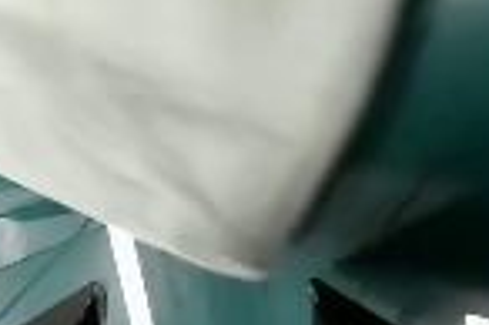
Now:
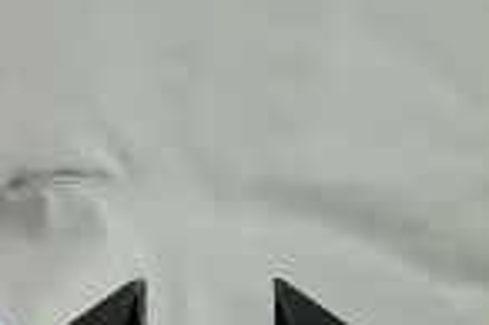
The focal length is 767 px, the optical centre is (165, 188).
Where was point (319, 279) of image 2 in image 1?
out of view
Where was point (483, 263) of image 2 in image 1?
out of view
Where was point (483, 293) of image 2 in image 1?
out of view
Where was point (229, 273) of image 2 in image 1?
out of view
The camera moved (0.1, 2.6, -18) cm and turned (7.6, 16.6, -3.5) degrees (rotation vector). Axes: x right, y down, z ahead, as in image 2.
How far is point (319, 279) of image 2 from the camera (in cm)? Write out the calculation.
Same point in image 1: out of view, so can't triangulate
Depth by eye ≈ 29.3 cm
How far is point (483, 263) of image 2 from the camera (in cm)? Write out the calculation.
Same point in image 1: out of view, so can't triangulate
Depth by eye ≈ 26.1 cm
